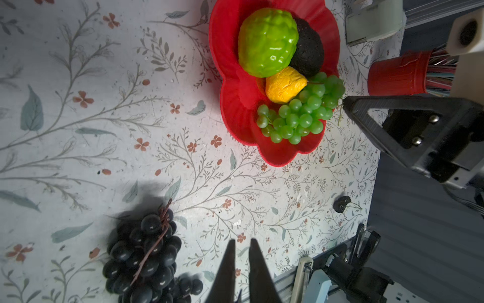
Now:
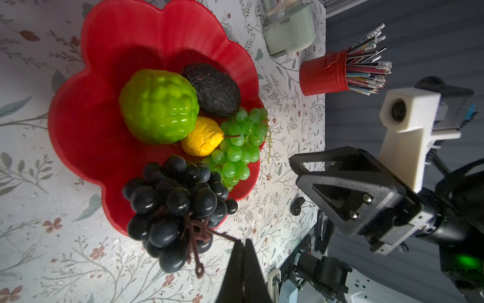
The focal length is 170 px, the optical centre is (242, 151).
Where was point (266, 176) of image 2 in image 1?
[319, 157]
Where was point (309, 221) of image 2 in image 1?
[348, 229]
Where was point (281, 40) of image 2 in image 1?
[363, 27]
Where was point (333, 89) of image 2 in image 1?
[406, 90]
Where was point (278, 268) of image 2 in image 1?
[311, 258]
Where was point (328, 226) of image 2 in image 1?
[367, 246]
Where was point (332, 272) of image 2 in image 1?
[369, 281]
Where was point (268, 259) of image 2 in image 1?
[303, 242]
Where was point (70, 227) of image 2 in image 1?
[183, 116]
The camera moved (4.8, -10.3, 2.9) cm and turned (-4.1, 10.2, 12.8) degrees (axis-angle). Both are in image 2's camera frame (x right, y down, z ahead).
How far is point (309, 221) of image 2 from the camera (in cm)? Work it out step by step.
Same point in image 1: (348, 229)
Lens distortion: small, but non-square pixels can throw off triangulation
Estimated depth ≈ 59.9 cm
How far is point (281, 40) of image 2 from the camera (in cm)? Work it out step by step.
Same point in image 1: (363, 27)
Lens distortion: small, but non-square pixels can throw off triangulation
Estimated depth ≈ 33.6 cm
